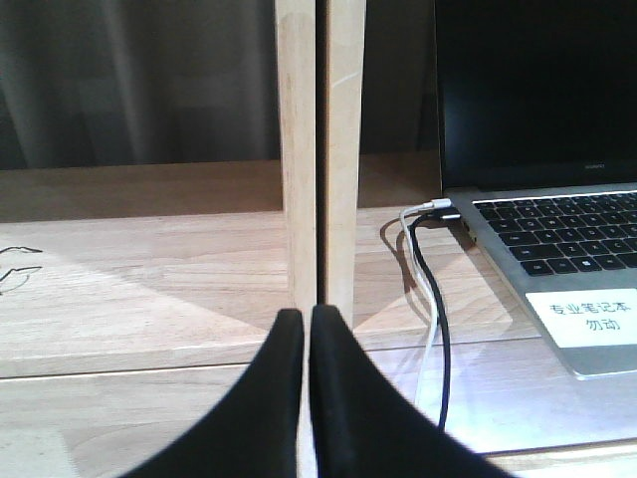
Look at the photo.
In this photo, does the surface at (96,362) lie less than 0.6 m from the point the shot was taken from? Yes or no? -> yes
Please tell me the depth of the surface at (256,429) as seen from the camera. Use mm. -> The depth is 68 mm.
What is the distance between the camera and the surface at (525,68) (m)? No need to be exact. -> Looks like 0.47 m.
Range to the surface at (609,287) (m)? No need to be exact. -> Around 0.35 m.
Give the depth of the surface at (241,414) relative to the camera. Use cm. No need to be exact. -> Its depth is about 7 cm.
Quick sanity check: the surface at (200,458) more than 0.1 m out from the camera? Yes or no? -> no
